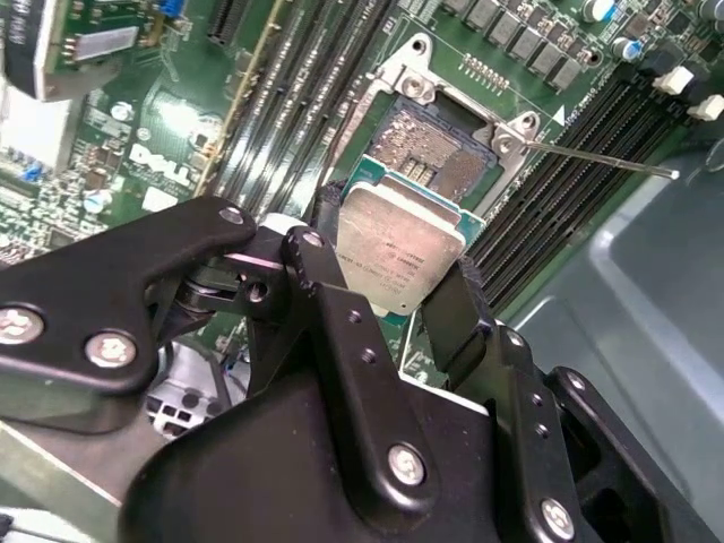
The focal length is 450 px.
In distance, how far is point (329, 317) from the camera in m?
0.08

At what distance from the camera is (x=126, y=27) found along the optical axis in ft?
0.45

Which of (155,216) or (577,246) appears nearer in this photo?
(155,216)

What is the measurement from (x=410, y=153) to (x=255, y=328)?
11.3cm

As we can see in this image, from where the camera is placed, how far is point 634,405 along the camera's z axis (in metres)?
0.16

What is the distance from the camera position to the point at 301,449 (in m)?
0.07

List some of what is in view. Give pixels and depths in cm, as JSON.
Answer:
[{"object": "cpu", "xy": [396, 242], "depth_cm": 14.9}, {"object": "thin metal lever", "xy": [600, 158], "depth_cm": 14.6}]

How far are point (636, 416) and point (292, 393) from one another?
144 millimetres

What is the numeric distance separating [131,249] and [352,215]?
0.07 meters

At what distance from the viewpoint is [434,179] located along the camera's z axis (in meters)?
0.20

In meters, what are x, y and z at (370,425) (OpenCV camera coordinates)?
(0.001, 0.023, 0.065)

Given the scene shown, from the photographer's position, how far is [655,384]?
15.9 centimetres

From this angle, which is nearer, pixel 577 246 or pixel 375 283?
pixel 375 283

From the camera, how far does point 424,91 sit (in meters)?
0.18

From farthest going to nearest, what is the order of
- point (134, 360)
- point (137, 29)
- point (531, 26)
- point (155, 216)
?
1. point (531, 26)
2. point (137, 29)
3. point (155, 216)
4. point (134, 360)

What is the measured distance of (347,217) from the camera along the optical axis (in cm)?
14.4

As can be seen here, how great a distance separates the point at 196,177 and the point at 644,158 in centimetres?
19.7

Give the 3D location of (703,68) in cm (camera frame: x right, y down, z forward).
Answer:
(13.3, -7.8, 17.3)
